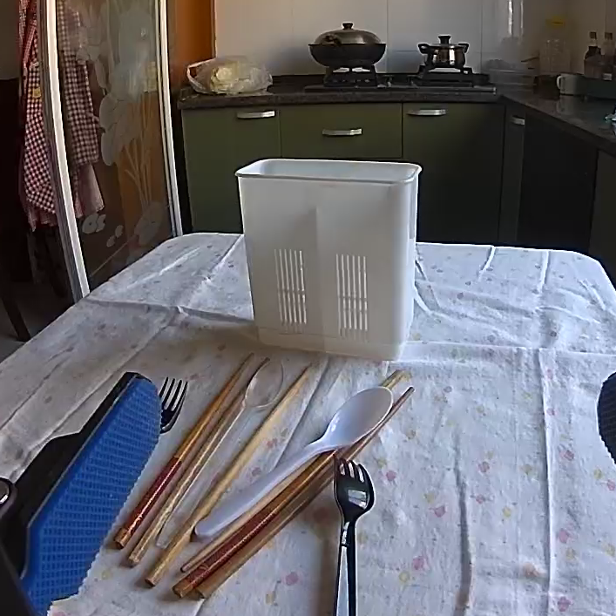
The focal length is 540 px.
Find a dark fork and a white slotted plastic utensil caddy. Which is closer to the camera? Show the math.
Dark fork: pixel (351, 480), depth ≈ 30.2 cm
White slotted plastic utensil caddy: pixel (327, 228), depth ≈ 41.7 cm
Comparison: 30.2 < 41.7
Closer to the camera: dark fork
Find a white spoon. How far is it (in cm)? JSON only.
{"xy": [361, 413], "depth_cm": 36.0}
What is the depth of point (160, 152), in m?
1.903
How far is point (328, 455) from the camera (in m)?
0.331
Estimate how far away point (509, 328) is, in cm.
49.7
